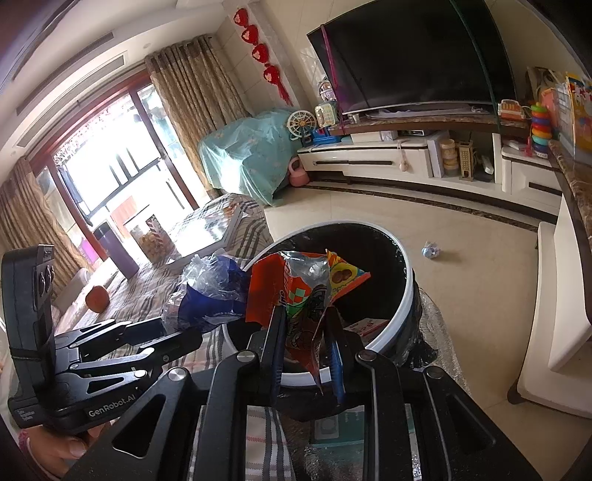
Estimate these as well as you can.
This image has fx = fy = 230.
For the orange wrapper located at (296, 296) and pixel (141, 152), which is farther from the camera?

Looks like pixel (141, 152).

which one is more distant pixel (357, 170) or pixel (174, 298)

Pixel (357, 170).

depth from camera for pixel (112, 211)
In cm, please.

Pixel (112, 211) sits about 285.9 cm away.

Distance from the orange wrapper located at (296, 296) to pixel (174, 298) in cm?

That's roughly 10.6 cm.

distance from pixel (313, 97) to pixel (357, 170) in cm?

About 91.5 cm apart.

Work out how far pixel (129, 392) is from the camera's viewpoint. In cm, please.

It's roughly 7.6 cm from the lens.

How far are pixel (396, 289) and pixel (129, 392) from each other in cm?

Estimated: 24.0 cm.

